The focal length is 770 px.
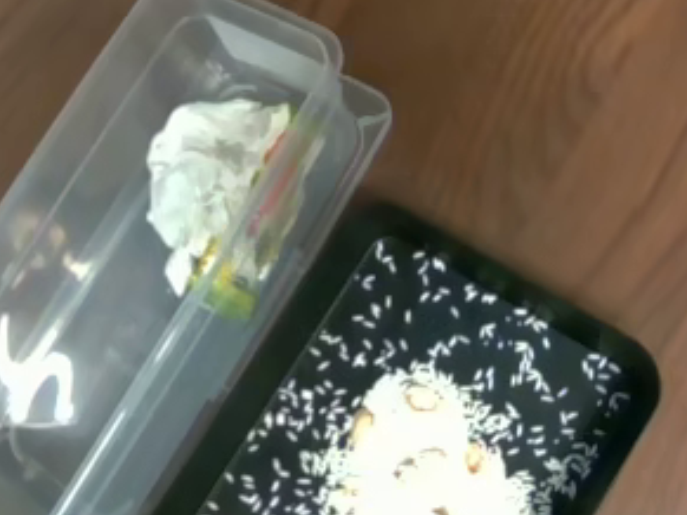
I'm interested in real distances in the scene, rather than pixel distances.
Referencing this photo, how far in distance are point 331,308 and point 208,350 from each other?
7.6 centimetres

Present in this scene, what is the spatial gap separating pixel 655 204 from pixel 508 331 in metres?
0.109

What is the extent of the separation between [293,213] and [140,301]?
118 mm

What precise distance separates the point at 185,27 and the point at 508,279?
24.2 cm

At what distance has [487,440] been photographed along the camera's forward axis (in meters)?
0.418

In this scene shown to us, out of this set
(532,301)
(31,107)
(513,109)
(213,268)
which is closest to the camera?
(213,268)

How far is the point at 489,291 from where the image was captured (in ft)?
1.439

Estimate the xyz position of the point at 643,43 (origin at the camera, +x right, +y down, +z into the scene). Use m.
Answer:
(0.180, -0.129, 0.456)

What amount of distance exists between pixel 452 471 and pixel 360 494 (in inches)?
2.06

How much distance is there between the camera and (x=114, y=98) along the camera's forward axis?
0.445m

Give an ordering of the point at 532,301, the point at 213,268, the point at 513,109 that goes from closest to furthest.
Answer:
1. the point at 213,268
2. the point at 532,301
3. the point at 513,109

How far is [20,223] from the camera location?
1.413ft

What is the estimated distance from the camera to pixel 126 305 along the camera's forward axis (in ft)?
1.601

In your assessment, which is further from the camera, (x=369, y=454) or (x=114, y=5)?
(x=114, y=5)

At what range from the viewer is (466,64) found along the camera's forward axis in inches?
18.97

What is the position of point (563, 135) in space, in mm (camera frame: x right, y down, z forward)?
(130, -73, 454)

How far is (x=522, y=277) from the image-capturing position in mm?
433

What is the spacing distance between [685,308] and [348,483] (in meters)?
0.205

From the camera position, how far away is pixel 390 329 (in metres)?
0.447

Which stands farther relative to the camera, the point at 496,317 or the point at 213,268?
the point at 496,317

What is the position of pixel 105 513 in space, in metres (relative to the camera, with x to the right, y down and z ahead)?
(-0.131, 0.140, 0.424)

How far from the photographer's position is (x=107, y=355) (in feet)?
1.586
